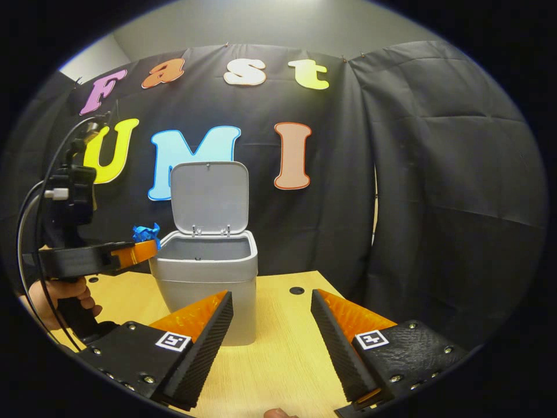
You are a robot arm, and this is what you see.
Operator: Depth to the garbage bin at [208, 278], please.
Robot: Roughly 25.7 cm.
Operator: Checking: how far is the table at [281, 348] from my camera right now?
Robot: That's 30.0 cm.
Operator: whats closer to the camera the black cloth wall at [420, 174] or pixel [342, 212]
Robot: That would be the black cloth wall at [420, 174].
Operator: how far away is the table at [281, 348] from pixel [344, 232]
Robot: I get 58.8 cm.
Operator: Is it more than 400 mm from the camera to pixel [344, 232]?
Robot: Yes.
